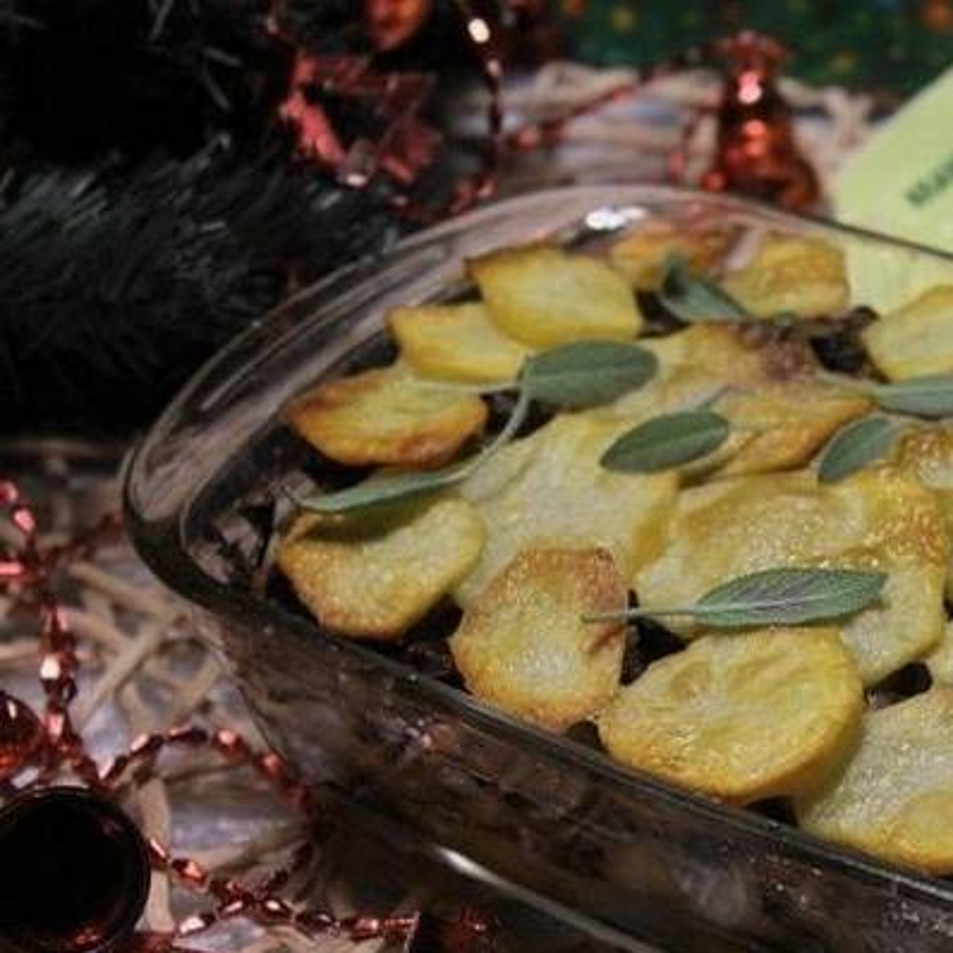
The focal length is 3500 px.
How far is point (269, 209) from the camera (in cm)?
82.0
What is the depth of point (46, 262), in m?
0.777
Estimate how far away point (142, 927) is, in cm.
71.2
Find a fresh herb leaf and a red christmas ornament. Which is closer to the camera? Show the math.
Fresh herb leaf: pixel (772, 599), depth ≈ 65.5 cm
Red christmas ornament: pixel (757, 128), depth ≈ 90.9 cm
Comparison: 65.5 < 90.9
Closer: fresh herb leaf
